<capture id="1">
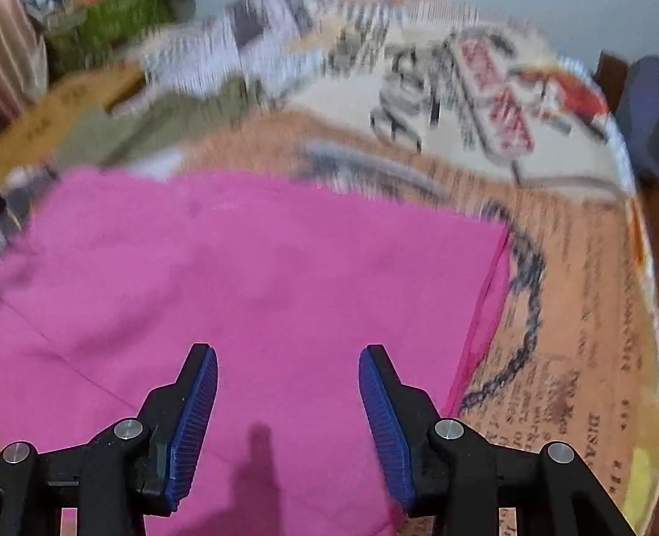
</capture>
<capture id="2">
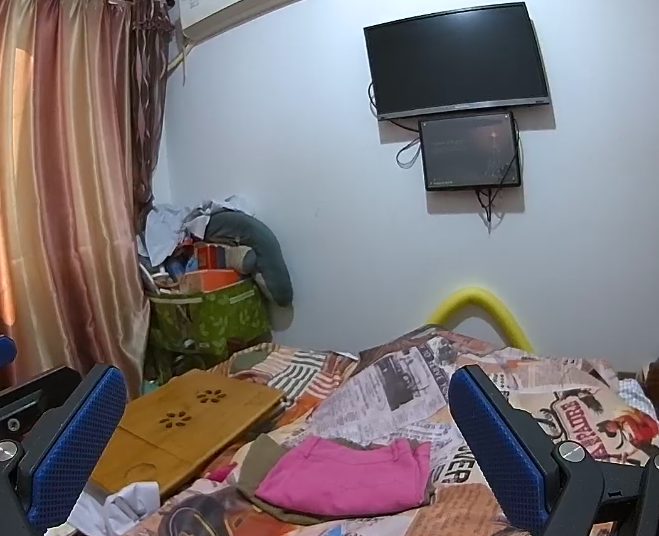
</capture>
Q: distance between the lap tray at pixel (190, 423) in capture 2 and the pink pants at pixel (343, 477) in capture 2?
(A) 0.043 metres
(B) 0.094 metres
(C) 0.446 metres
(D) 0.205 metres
C
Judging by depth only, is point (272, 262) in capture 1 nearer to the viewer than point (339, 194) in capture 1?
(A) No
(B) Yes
B
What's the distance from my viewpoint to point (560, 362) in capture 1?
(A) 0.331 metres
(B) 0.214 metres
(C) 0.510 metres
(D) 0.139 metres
B
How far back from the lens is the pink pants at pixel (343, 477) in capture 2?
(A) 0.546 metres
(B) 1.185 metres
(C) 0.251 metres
A
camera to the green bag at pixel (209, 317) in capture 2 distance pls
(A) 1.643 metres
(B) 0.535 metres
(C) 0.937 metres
A
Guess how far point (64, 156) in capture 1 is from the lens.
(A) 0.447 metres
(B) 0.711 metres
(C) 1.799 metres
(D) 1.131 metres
A
